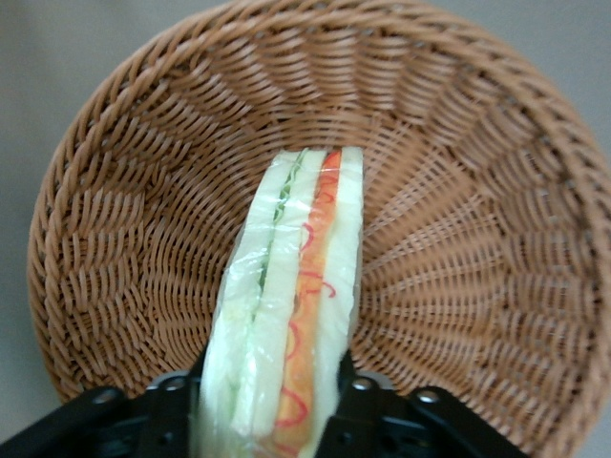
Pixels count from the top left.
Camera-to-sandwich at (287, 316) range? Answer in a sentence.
The sandwich at (287, 316) has a depth from the camera of 5.2 inches.
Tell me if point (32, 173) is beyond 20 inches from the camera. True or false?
false
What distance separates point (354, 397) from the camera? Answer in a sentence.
The camera is separated from point (354, 397) by 4.3 inches.
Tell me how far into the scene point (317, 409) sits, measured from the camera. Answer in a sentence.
Looking through the camera, point (317, 409) is about 4.7 inches away.
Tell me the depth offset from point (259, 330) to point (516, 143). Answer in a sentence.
Point (516, 143) is more remote from the camera than point (259, 330) by 1.7 inches.
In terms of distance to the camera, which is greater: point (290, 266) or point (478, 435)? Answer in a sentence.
Measured from the camera, the farther of point (290, 266) and point (478, 435) is point (290, 266).
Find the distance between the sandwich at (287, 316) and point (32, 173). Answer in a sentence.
Taking depth into account, the sandwich at (287, 316) and point (32, 173) are 8.5 inches apart.
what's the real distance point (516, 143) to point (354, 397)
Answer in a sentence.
The 3D distance between point (516, 143) and point (354, 397) comes to 5.5 inches.
